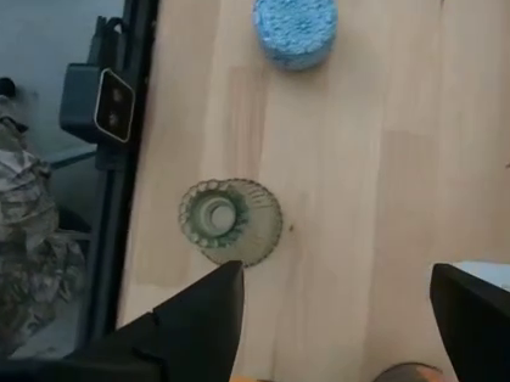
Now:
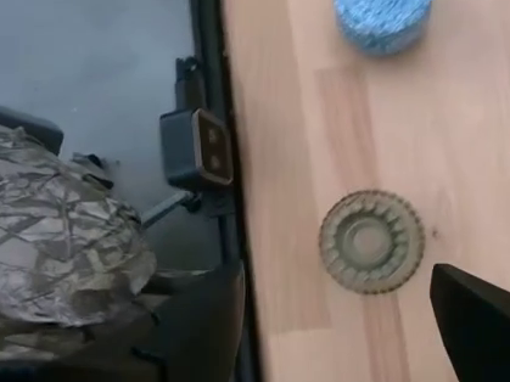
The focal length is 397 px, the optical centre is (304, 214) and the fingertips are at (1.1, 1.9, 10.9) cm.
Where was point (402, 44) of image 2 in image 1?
[303, 64]
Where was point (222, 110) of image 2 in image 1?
[136, 74]
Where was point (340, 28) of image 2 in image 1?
[256, 36]
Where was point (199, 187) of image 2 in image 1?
[92, 139]
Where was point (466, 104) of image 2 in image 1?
[344, 129]
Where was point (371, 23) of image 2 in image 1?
[278, 40]
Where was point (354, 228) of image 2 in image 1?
[212, 204]
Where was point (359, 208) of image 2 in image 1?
[214, 187]
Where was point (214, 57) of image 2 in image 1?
[141, 25]
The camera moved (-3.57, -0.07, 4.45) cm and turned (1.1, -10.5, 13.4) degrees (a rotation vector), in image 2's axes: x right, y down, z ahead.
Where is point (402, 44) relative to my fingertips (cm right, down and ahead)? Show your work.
In image 1: (303, 64)
Lens distortion: small
Corrected for the turn = (303, 64) rotated by (-1.1, 10.5, -13.4) degrees = (341, 67)
Disparity in x = 341 - 402 = -61 px
Pixels from centre = 341 - 304 = 37 px
Depth = (focal length * move right - pixels from centre * move ahead) / disparity = (397 * (-3.57) - 37 * 4.45) / (-61) = (-1417.29 - 164.65) / (-61) = -1581.94 / (-61) = 25.9 cm
Right of the camera = (x - centre x) * depth / focal length = (402 - 304) * 25.9 / 397 = 6.4 cm
Down from the camera = (y - centre y) * depth / focal length = (44 - 214) * 25.9 / 397 = -11.1 cm
From the fingertips = (right, down, depth) - fingertips = (6.4, -11.1, 25.9) - (1.1, 1.9, 10.9) = (5.3, -13.0, 15.0) cm
Between the fingers? no
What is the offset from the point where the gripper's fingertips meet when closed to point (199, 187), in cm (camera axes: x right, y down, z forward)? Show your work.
In image 1: (92, 139)
Lens distortion: small
Corrected for the turn = (92, 139) rotated by (-1.1, 10.5, -13.4) degrees = (168, 191)
Disparity in x = 168 - 199 = -31 px
Pixels from centre = 168 - 304 = -136 px
Depth = (focal length * move right - pixels from centre * move ahead) / disparity = (397 * (-3.57) - (-136) * 4.45) / (-31) = (-1417.29 - (-605.2)) / (-31) = -812.09 / (-31) = 26.2 cm
Right of the camera = (x - centre x) * depth / focal length = (199 - 304) * 26.2 / 397 = -6.9 cm
Down from the camera = (y - centre y) * depth / focal length = (187 - 214) * 26.2 / 397 = -1.8 cm
From the fingertips = (right, down, depth) - fingertips = (-6.9, -1.8, 26.2) - (1.1, 1.9, 10.9) = (-8.0, -3.7, 15.3) cm
Between the fingers? no
